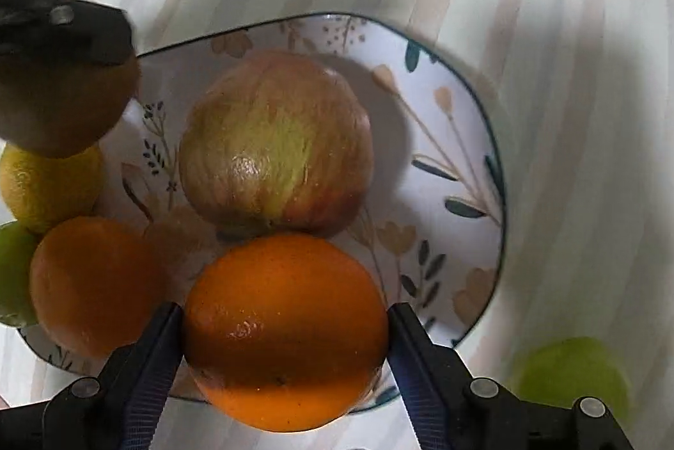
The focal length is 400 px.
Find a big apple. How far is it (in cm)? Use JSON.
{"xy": [277, 144], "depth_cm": 10.9}
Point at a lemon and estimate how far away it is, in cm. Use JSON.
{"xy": [47, 183], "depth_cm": 15.8}
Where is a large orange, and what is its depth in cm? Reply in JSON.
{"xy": [286, 330], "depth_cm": 9.5}
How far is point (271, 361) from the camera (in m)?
0.095
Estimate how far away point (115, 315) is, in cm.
14.5
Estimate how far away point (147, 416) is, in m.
0.078
